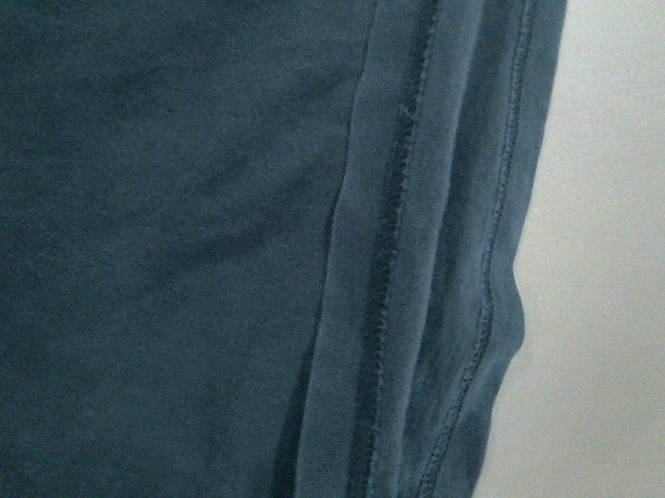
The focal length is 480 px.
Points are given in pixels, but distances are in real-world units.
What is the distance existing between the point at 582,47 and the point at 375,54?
0.083 m

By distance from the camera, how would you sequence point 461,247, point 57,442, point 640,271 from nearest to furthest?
point 57,442 → point 461,247 → point 640,271

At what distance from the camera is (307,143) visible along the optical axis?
153 mm

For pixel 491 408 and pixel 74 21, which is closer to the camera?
pixel 74 21

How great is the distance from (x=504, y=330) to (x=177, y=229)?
112 mm

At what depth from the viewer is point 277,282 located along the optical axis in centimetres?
15.1

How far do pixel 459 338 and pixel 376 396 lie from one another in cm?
3.4

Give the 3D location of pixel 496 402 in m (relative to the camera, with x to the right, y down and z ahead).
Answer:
(0.057, 0.055, 0.170)

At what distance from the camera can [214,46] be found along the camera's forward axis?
14.8 centimetres

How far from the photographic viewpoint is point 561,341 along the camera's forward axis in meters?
0.176

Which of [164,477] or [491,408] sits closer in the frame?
[164,477]

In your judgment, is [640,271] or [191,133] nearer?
[191,133]

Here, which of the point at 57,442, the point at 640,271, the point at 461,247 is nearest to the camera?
the point at 57,442

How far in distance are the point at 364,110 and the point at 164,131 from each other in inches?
2.47

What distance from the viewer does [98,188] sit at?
14.1cm

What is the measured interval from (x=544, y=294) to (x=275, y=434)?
0.107m

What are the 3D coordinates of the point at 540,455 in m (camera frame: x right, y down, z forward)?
(0.075, 0.075, 0.173)

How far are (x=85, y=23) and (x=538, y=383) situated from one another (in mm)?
190

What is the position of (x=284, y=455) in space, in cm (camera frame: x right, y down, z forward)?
(-1.6, 6.5, 15.0)

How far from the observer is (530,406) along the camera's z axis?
0.172 metres

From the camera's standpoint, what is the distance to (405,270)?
156 millimetres

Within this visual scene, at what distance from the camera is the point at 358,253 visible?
15.5 cm

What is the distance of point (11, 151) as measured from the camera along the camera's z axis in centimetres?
13.6
